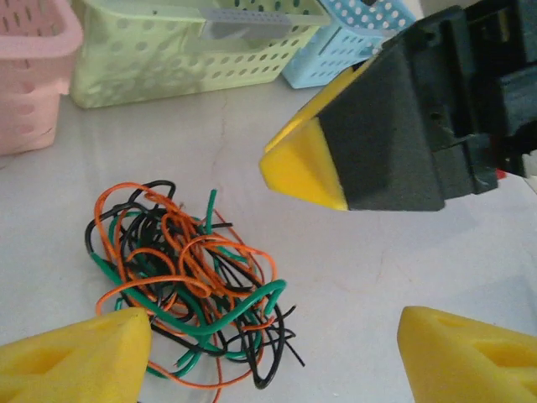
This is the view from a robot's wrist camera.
**Question:** Someone directly behind the camera, looking where it looks, wants to face the green basket at (152, 49). Should they turn left or right?
**Answer:** left

**Question:** Should a planner that only sees the right half of the picture be able to grasp the pink basket at (39, 29)?
**Answer:** no

